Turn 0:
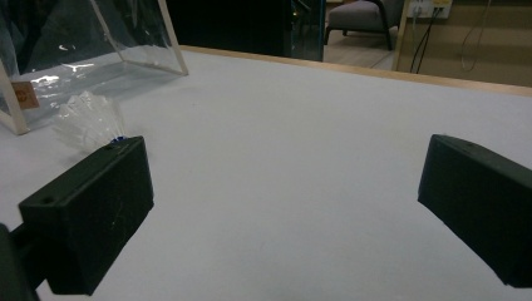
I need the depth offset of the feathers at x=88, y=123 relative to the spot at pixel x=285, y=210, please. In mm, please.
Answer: Estimated 54 mm.
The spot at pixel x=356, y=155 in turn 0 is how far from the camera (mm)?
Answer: Roughly 244 mm from the viewpoint.
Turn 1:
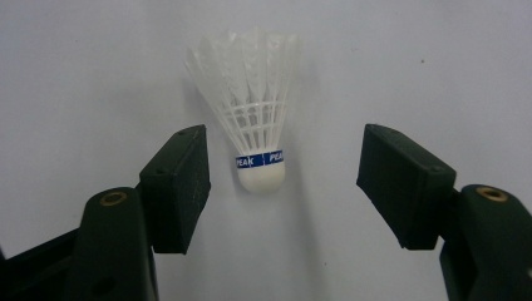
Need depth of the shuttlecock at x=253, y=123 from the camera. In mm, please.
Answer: Depth: 138 mm.
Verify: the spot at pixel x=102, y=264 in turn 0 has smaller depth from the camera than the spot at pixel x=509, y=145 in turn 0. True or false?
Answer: True.
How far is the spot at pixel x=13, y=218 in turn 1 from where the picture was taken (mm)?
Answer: About 152 mm.
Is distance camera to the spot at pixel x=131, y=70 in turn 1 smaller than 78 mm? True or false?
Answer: False.
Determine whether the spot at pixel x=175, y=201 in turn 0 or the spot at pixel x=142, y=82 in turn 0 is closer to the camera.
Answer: It's the spot at pixel x=175, y=201 in turn 0.
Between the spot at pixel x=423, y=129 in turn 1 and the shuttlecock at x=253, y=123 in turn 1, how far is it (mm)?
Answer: About 115 mm, straight-line.
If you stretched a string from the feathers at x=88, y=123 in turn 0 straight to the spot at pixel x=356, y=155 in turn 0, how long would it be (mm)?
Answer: Estimated: 248 mm.
